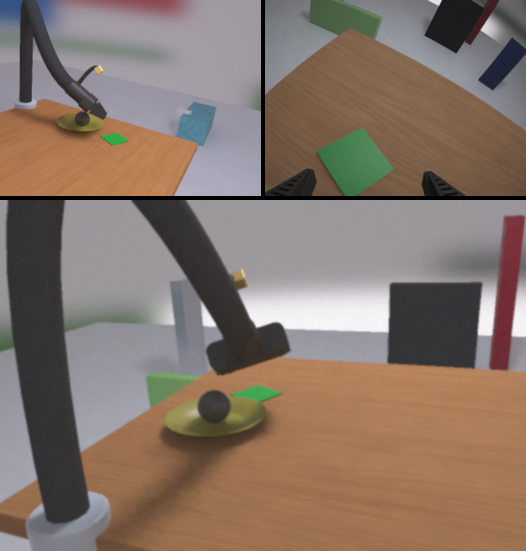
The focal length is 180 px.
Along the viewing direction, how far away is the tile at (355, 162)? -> It's 209 millimetres away.
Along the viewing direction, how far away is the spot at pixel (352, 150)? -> It's 218 millimetres away.
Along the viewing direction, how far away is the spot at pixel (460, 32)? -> It's 2285 millimetres away.
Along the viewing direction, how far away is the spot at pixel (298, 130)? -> It's 209 millimetres away.
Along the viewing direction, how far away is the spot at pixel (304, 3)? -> It's 2142 millimetres away.
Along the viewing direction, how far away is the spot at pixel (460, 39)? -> It's 2346 millimetres away.
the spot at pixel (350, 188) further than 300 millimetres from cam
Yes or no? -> No
